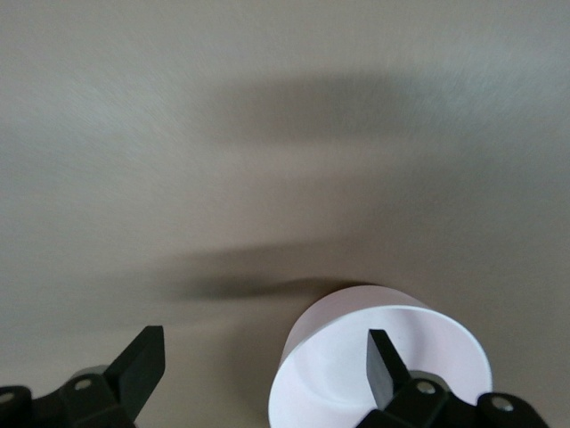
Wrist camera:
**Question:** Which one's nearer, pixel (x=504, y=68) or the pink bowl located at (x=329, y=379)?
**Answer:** Pixel (x=504, y=68).

